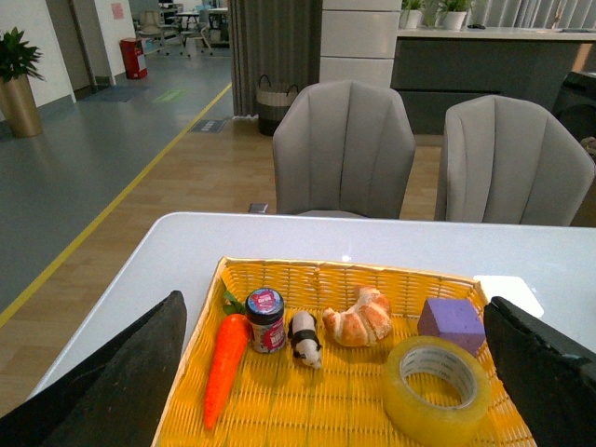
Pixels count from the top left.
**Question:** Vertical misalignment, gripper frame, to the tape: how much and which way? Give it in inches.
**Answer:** 11 down

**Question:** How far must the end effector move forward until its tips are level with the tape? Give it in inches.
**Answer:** 6

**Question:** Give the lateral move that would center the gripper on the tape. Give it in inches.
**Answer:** 5 to the right

